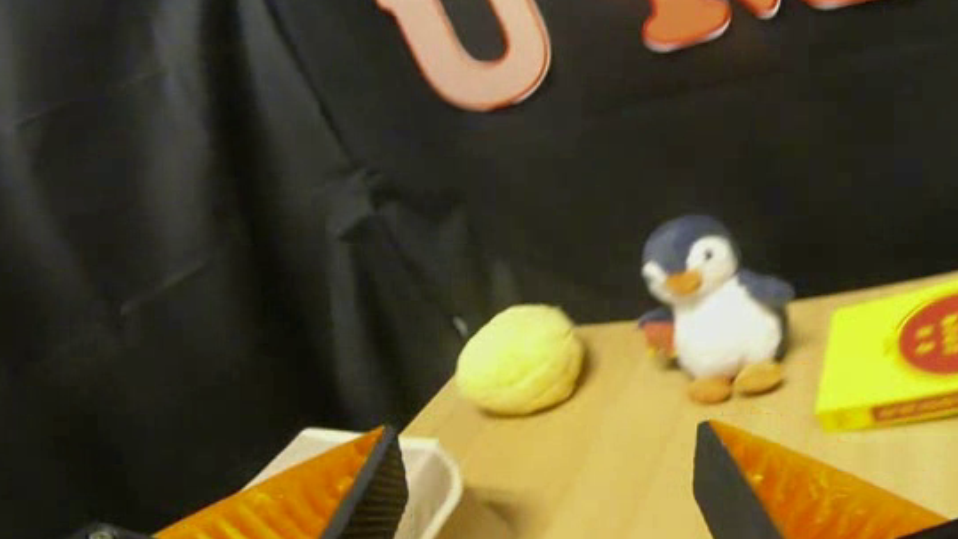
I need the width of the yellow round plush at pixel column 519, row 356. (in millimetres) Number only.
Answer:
160
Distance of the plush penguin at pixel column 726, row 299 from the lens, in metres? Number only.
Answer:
0.614
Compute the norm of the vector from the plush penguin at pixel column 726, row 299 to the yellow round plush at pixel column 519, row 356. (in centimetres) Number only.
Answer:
26.8
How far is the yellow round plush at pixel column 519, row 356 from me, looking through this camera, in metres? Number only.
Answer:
0.705
